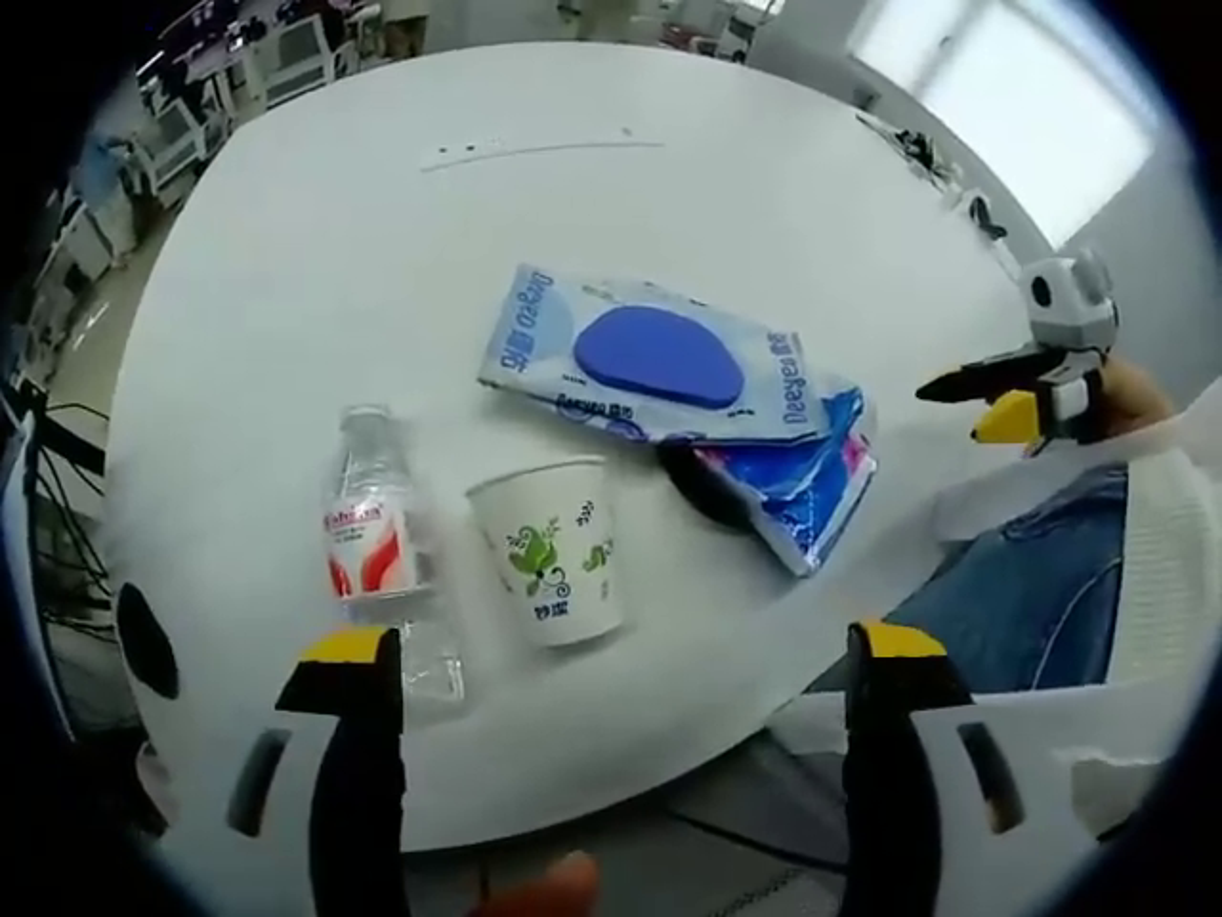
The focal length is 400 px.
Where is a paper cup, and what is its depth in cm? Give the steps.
Pixel: (541, 516)
Opposite edges: (496, 567), (612, 542)
Span in pixels = sqrt((612 - 496)^2 + (567 - 542)^2) = 119 px
Real span ≈ 5.5 cm
Distance = focal length * real span / span in pixels = 400 * 5.5 / 119 = 18.5 cm
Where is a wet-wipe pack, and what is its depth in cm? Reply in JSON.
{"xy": [631, 358], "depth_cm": 24.2}
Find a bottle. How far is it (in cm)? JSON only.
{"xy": [379, 520], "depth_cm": 15.9}
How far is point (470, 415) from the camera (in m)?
0.240
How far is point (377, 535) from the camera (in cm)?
15.6
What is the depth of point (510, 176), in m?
0.323
